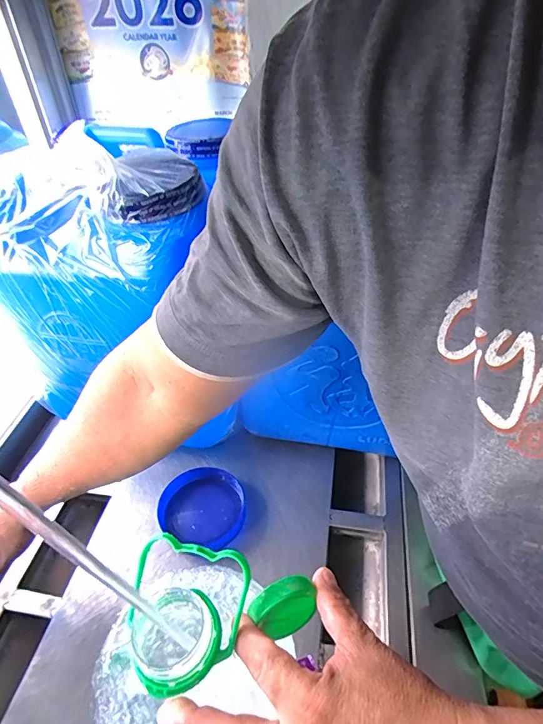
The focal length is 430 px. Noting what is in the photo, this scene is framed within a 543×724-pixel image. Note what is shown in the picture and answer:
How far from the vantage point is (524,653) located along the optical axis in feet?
0.98

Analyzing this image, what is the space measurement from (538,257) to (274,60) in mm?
151

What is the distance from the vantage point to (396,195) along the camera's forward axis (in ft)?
0.63

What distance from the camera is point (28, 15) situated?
2.331 ft

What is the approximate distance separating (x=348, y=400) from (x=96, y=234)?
37.9 centimetres

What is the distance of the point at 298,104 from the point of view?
0.633ft

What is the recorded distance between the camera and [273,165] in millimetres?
208

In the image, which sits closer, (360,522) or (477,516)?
(477,516)

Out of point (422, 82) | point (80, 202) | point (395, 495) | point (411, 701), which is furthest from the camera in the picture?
point (395, 495)

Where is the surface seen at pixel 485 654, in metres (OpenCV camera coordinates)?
(0.238, 0.325, 0.481)

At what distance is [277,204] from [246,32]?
63.5 cm

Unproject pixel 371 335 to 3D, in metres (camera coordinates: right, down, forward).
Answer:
(0.055, -0.015, 0.240)

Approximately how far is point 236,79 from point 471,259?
718mm

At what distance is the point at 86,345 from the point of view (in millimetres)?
571

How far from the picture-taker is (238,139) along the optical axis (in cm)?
23.1

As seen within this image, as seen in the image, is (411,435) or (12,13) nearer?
(411,435)

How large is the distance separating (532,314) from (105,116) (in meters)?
0.89

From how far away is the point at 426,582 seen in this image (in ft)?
1.92

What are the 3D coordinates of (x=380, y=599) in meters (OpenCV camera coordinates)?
(0.146, 0.318, 0.581)

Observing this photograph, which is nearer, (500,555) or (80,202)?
(500,555)

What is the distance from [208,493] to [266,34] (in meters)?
0.71

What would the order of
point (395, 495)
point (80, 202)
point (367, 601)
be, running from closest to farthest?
point (80, 202)
point (367, 601)
point (395, 495)

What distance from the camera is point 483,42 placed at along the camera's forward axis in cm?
16.2
